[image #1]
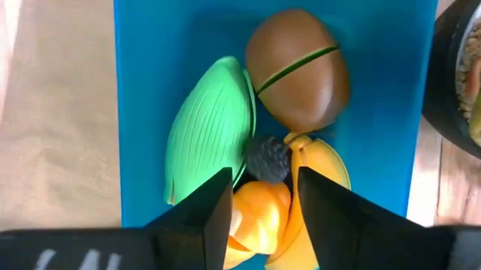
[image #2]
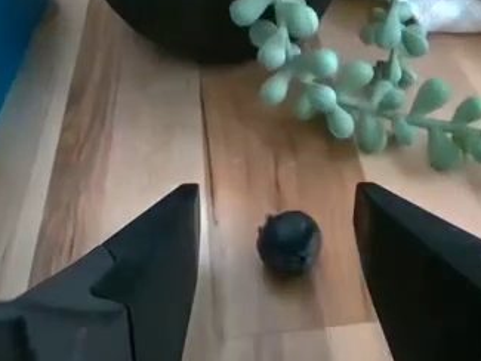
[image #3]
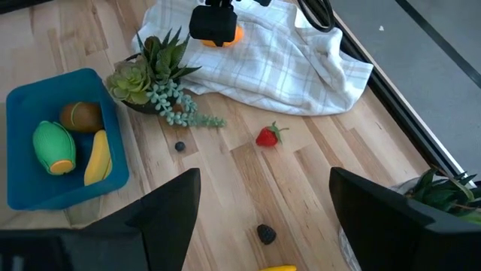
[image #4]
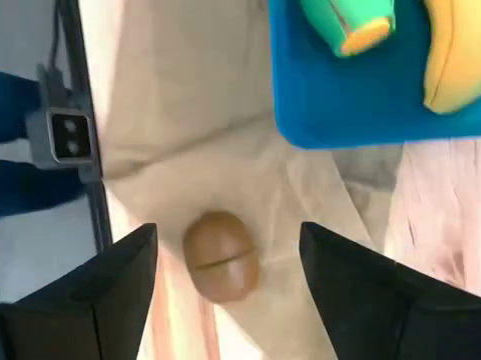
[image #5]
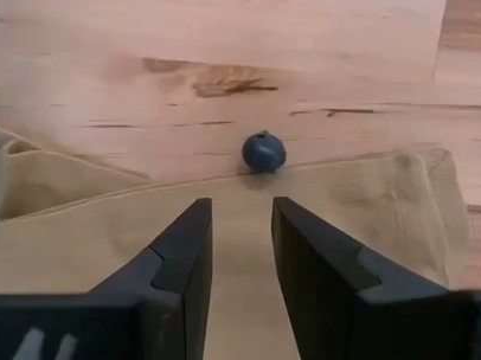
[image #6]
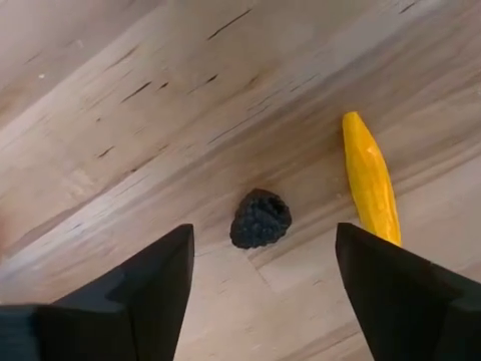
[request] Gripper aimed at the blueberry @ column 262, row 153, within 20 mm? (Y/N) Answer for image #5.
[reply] Y
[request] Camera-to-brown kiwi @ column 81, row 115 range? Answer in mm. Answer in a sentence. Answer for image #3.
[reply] The brown kiwi @ column 81, row 115 has a depth from the camera of 357 mm.
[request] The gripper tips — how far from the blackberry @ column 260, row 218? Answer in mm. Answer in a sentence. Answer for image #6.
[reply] From the end effector fingertips to the blackberry @ column 260, row 218 it is 21 mm.
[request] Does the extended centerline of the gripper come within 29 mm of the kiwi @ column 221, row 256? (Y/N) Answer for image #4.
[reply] N
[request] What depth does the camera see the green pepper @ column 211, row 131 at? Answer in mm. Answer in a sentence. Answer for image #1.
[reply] The green pepper @ column 211, row 131 sits 127 mm from the camera.
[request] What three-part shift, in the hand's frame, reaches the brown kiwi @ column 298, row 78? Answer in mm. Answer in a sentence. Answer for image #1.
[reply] Relative to the gripper's fingertips, the brown kiwi @ column 298, row 78 is positioned 16 mm right, 40 mm up and 27 mm forward.
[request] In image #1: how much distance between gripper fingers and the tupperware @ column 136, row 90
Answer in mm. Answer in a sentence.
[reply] The separation between the fingertips and the tupperware @ column 136, row 90 measures 123 mm.
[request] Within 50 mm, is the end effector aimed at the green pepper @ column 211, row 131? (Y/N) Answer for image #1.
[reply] Y
